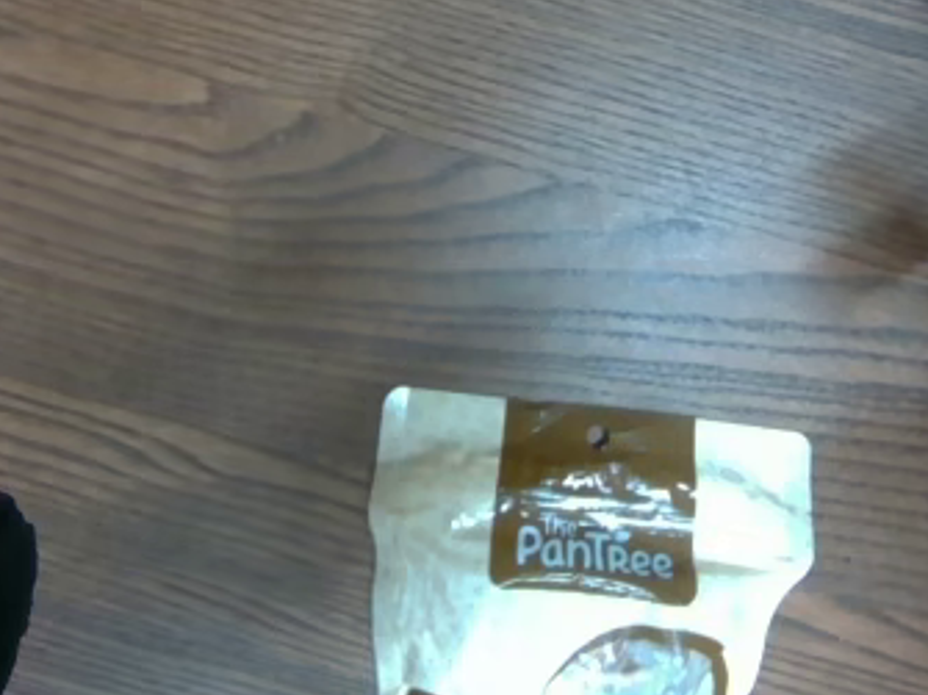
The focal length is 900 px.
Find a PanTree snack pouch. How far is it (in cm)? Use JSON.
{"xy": [596, 533], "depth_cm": 31.1}
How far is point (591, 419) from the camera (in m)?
0.328
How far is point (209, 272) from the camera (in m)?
0.328
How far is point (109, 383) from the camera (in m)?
0.325
